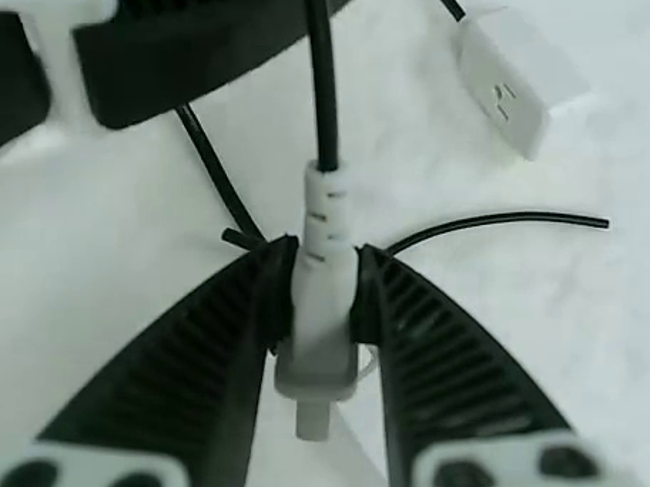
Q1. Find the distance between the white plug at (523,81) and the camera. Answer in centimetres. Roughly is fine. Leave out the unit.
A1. 20

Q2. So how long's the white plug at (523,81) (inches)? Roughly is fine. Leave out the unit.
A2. 2

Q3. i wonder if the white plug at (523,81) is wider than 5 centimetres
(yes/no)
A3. no

